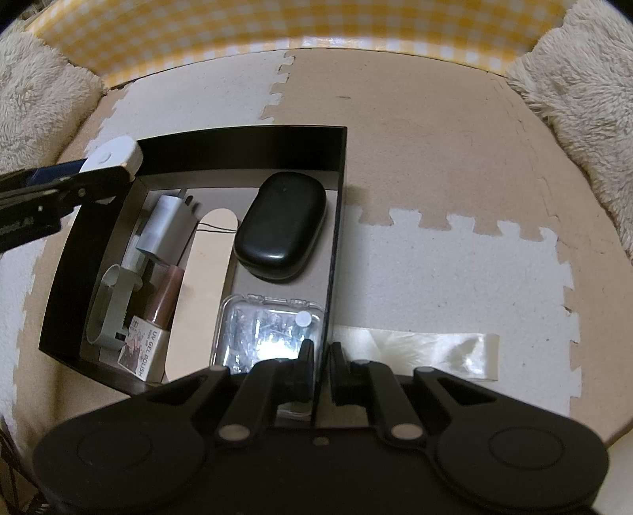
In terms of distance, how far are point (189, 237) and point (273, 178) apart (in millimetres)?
81

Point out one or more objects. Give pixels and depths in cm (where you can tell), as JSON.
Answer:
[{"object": "grey roll holder", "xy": [110, 309], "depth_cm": 16.9}, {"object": "clear plastic case", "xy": [268, 333]}, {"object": "white charger", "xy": [163, 230], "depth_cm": 18.7}, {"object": "brown bottle", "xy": [163, 293], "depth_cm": 18.9}, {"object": "black oval case", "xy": [280, 226], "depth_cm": 18.7}]

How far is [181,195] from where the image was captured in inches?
9.18

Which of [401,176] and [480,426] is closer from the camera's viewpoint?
[480,426]

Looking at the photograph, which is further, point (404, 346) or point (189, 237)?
point (189, 237)

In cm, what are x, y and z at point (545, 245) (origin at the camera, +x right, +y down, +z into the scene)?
(19.7, -2.6, 20.6)

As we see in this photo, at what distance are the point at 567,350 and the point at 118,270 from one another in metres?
0.366

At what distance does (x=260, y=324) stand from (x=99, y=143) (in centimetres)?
36.6

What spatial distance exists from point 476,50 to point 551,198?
252 millimetres

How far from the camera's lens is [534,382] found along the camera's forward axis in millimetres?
168

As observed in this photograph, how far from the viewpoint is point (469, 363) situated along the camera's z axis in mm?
170

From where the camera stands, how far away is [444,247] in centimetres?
21.0

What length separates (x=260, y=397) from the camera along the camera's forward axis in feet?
0.223

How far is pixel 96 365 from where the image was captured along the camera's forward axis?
17.2 cm

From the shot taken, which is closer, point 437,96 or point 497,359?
point 497,359

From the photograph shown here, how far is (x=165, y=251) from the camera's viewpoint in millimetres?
190

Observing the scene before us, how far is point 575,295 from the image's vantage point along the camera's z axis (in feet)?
0.617

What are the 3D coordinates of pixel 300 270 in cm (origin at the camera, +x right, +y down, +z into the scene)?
(-1.6, -0.3, 20.5)
